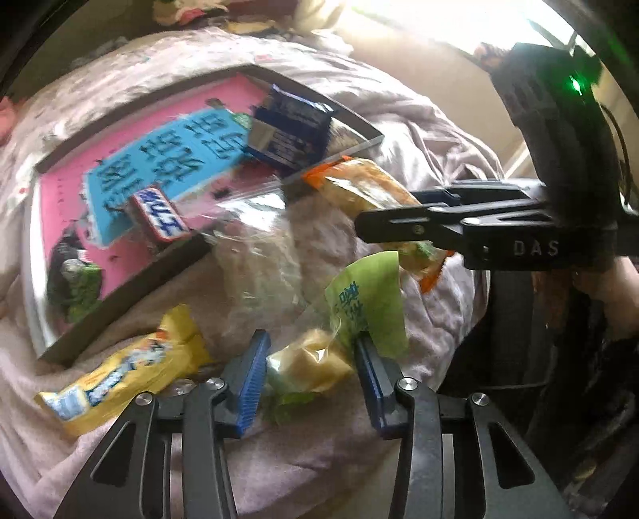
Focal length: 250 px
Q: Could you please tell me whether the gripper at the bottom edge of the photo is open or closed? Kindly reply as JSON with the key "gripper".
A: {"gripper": "open"}
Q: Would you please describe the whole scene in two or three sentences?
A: A tray with a pink and blue printed base rests on a rumpled pale cloth, with several wrapped snacks in it and around it. A dark gripper reaches in from the bottom edge, and another black gripper device with a green light comes in from the right. Bright light enters from the top right.
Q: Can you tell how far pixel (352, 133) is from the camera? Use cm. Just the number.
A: 18.2
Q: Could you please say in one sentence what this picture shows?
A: The picture shows two dark gripper devices around a tray and an assortment of wrapped snacks on a pale, wrinkled cloth.
